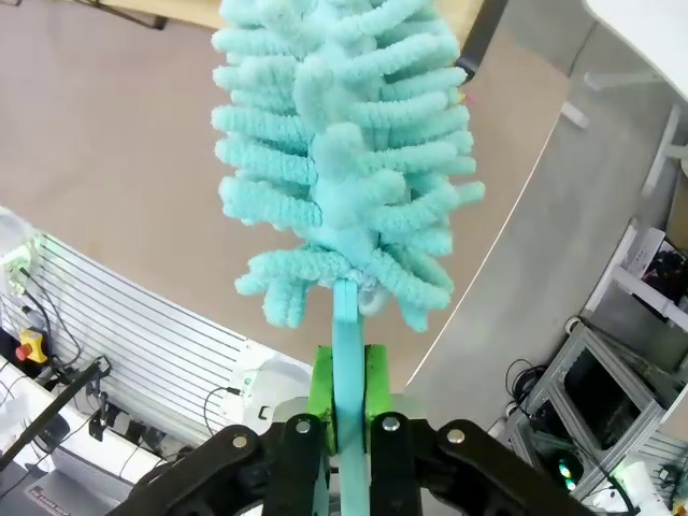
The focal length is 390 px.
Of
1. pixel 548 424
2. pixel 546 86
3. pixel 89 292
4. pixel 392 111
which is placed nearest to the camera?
pixel 392 111

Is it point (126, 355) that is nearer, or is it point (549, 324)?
point (126, 355)

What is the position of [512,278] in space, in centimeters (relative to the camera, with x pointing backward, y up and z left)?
(-143.9, -4.8, -66.8)

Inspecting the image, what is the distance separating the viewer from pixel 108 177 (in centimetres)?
54.6

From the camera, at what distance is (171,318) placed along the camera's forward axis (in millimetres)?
781

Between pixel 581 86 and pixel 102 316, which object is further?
pixel 581 86

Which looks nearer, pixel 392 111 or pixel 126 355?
pixel 392 111

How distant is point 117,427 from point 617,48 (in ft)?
6.945

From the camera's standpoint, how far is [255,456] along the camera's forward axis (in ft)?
0.297

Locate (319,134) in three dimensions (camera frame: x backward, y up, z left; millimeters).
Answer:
(-100, 35, 6)

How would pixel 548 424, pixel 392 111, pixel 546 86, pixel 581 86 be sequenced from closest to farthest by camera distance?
pixel 392 111
pixel 546 86
pixel 581 86
pixel 548 424

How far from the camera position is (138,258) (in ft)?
1.936

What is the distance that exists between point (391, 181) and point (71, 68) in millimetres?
692

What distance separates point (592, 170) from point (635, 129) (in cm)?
29.2

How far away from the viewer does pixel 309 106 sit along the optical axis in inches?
3.78

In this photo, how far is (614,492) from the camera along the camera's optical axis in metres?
0.872

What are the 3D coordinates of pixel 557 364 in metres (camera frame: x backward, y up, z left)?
(-1.428, -0.413, -0.900)

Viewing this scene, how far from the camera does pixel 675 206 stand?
121.4cm

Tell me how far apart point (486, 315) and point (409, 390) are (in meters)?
0.477

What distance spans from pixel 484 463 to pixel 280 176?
0.312 ft

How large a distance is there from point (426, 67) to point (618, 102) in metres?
1.609

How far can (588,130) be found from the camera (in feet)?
4.000

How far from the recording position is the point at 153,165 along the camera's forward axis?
536 mm
